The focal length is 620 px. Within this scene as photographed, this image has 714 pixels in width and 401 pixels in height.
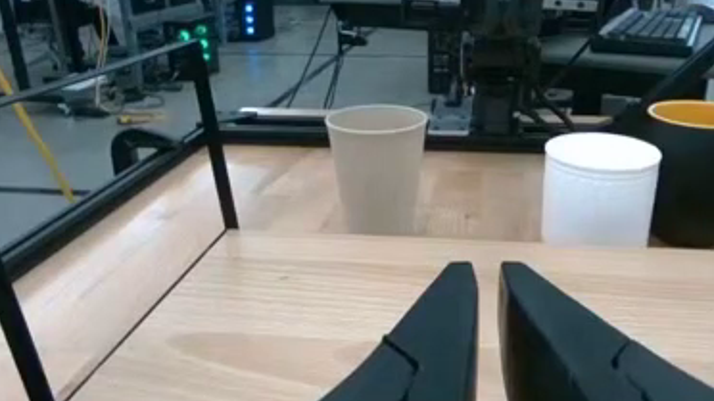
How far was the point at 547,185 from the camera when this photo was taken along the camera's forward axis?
1.527 ft

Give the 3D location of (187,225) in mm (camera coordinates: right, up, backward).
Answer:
(-153, -22, -592)

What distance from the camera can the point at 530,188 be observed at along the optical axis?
63.3cm

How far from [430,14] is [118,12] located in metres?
4.020

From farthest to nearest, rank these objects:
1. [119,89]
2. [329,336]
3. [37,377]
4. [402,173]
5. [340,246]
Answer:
[119,89], [402,173], [340,246], [329,336], [37,377]

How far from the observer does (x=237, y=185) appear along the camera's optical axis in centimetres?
68.5

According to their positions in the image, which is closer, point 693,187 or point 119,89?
point 693,187

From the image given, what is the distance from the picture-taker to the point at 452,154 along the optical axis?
75.1 cm

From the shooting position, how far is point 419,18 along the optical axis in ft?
1.941

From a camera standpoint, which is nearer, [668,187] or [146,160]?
[668,187]

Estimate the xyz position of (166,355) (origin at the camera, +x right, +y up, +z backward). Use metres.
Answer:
(-0.094, -0.077, -0.325)

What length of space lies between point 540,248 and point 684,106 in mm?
218

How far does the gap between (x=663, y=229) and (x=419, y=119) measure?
22.1 cm

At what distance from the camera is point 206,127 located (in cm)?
44.3

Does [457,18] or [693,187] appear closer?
[693,187]

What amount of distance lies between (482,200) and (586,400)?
561mm

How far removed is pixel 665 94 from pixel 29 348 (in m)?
0.668

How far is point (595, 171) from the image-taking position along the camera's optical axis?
424mm

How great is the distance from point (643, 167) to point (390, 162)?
0.615 ft

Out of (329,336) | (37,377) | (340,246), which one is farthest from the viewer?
(340,246)

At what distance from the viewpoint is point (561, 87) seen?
0.986 m

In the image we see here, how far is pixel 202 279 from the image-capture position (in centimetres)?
39.9

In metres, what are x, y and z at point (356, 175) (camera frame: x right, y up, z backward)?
(0.001, 0.020, -0.491)
